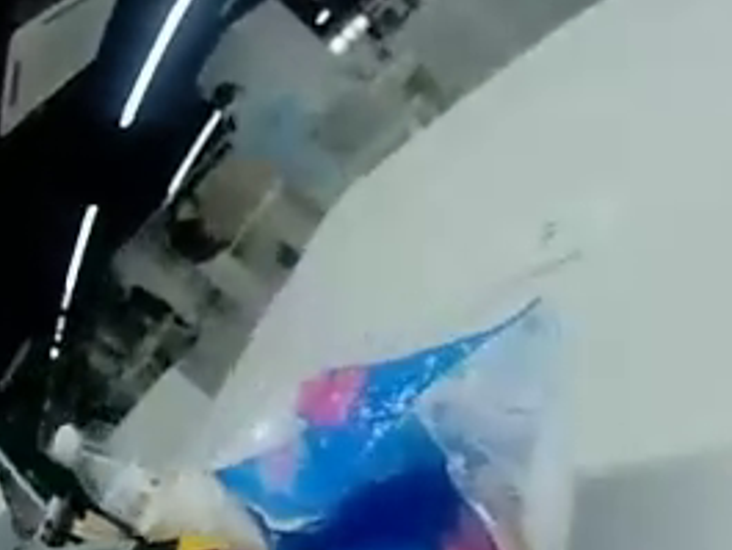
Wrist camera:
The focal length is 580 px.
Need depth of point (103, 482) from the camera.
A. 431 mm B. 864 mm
A.
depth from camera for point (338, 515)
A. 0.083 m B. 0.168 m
B.
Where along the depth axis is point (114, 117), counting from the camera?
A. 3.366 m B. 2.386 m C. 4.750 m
C.
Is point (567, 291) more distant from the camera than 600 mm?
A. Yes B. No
B.
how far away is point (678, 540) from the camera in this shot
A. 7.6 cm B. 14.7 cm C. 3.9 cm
B.
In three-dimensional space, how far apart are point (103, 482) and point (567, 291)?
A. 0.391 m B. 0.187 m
A.
